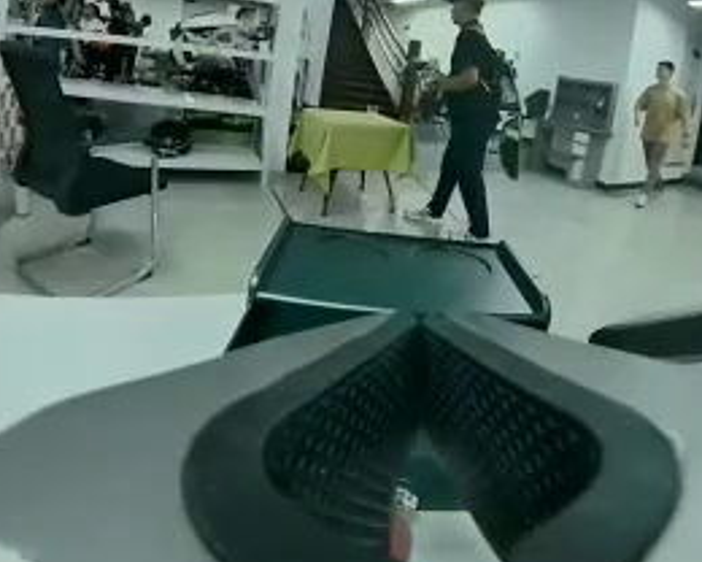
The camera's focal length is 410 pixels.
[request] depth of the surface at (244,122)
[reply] It's about 3442 mm away.
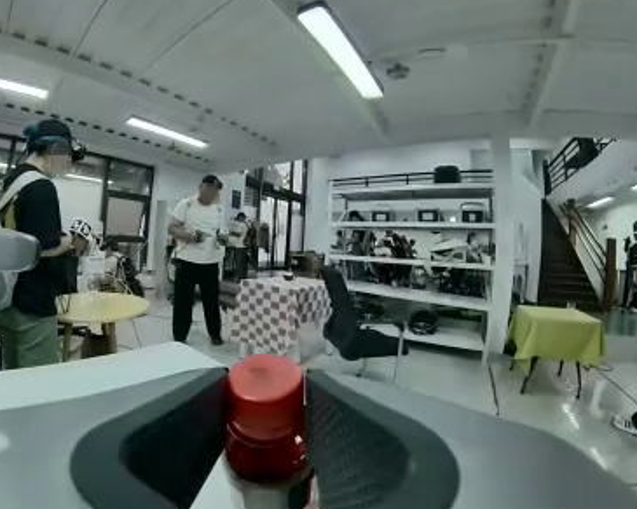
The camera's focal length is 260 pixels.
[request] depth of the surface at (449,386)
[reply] It's about 2077 mm away.
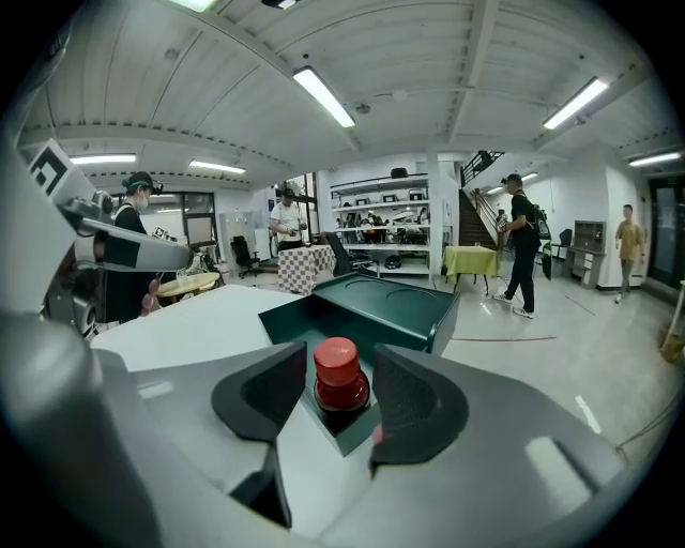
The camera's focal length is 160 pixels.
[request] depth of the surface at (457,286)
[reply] It's about 2321 mm away.
